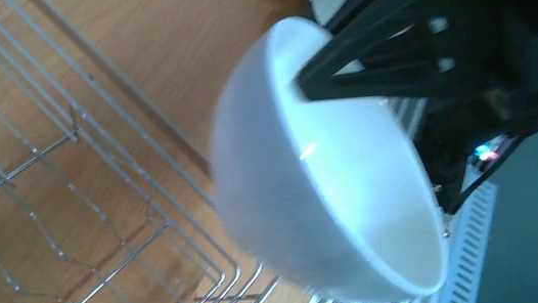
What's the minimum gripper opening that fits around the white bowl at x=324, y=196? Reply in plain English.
I'd say 9.6 cm.
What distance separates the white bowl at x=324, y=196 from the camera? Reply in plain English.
It's 10.9 cm away.
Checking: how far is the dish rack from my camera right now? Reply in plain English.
Its depth is about 33.1 cm.
